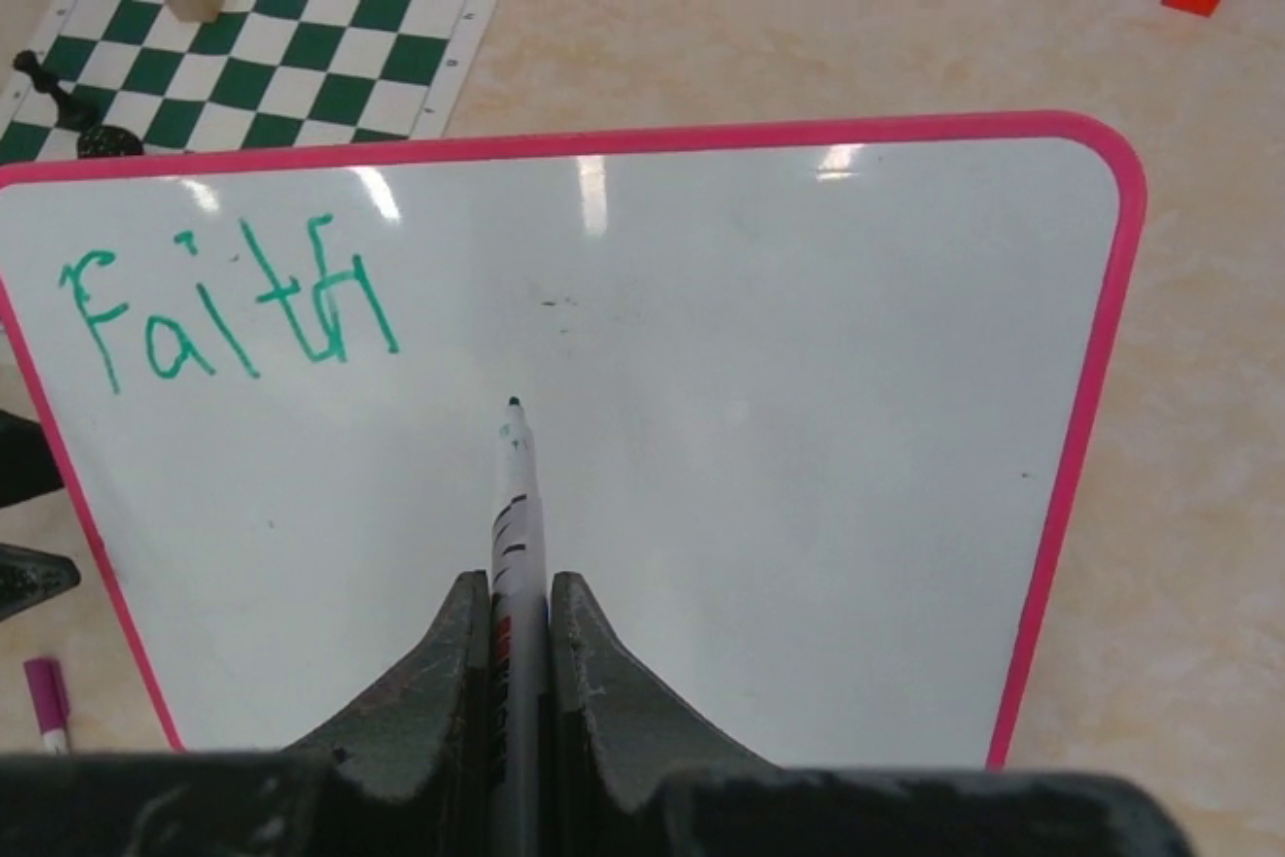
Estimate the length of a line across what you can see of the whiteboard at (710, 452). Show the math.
Real span ~ 34.9 cm
Edge pixels: (68, 482), (1087, 435)
Apparent span = sqrt((1087 - 68)**2 + (482 - 435)**2) = 1020 px
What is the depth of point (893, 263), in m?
0.223
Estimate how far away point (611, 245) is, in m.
0.239
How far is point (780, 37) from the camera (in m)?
0.490
